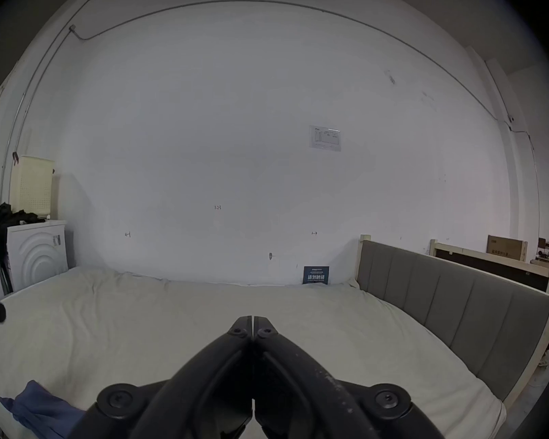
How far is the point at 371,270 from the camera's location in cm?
101.0

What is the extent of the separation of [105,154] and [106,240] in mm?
649

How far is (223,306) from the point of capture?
0.795m

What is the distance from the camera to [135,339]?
427 millimetres

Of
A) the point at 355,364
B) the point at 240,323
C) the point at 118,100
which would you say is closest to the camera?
the point at 240,323

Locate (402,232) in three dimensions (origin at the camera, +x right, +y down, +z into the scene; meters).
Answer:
(1.012, 0.083, 1.322)

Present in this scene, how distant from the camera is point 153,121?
1.064 m

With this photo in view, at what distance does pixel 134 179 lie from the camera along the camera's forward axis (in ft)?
3.479

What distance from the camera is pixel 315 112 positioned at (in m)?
1.213

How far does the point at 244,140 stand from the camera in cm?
115.4

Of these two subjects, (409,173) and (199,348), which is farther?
(409,173)

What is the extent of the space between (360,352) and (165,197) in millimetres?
1286

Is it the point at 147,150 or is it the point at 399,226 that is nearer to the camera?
the point at 147,150

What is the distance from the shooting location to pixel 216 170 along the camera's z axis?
113.6 centimetres

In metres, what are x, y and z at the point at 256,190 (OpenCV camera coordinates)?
(-0.110, -0.178, 1.171)

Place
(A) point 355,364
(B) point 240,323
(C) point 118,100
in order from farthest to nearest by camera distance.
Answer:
(C) point 118,100, (A) point 355,364, (B) point 240,323

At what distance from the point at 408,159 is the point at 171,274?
200.2 centimetres

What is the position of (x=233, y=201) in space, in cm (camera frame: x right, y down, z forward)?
(-24.5, -10.9, 115.4)

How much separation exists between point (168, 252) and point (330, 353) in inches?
42.41

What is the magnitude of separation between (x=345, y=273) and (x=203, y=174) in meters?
1.150

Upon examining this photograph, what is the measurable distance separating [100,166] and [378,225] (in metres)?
2.104

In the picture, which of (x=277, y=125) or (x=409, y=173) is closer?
(x=277, y=125)

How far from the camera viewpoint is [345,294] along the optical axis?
39.17 inches
